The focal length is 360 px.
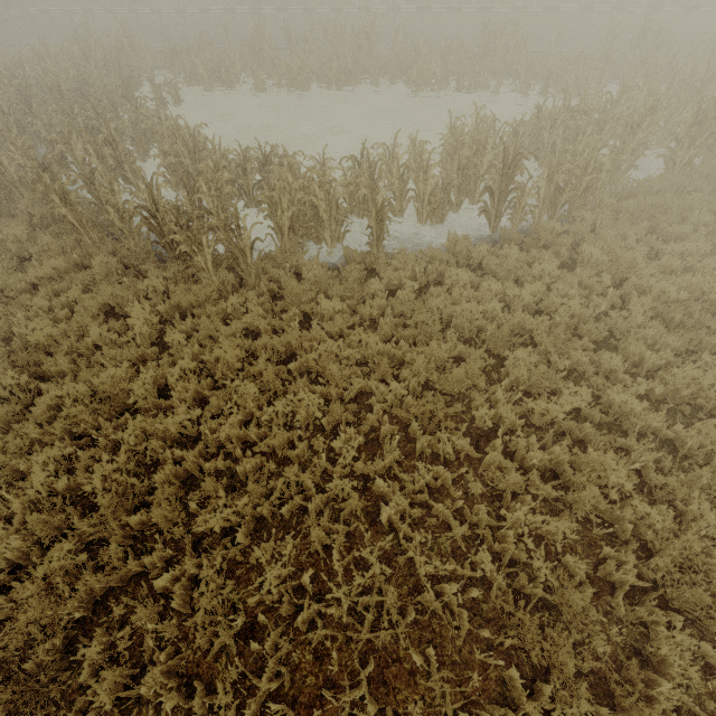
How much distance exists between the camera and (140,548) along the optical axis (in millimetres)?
4562

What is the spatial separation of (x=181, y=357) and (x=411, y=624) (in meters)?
5.23

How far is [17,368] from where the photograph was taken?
20.2 feet

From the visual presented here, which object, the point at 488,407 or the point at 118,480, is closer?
the point at 118,480

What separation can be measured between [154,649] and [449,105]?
67.3 ft

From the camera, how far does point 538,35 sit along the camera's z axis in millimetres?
20406

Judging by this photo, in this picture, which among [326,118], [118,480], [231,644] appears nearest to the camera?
[231,644]

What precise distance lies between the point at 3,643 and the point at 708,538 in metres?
8.08

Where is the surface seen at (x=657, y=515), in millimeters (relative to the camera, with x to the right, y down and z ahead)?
(3510, 1844, 4199)

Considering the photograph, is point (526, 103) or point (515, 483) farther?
point (526, 103)

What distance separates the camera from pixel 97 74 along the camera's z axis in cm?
1467

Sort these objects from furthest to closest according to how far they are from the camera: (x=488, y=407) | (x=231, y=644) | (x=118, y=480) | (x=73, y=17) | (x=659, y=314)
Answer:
(x=73, y=17) > (x=659, y=314) > (x=488, y=407) > (x=118, y=480) > (x=231, y=644)

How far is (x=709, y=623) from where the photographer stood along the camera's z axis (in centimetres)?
362

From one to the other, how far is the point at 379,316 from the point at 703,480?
519 centimetres

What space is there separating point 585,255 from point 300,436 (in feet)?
22.6

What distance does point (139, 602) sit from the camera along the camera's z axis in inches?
165

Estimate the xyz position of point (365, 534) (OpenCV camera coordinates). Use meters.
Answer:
(0.09, 2.15, 4.36)

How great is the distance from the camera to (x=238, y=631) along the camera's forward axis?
4.00m

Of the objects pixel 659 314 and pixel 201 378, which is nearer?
pixel 201 378

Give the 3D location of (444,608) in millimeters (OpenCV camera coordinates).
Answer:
(990, 2854, 4086)

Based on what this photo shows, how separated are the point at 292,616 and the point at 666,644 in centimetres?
401

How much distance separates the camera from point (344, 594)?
12.7ft

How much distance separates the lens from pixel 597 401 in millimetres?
5742
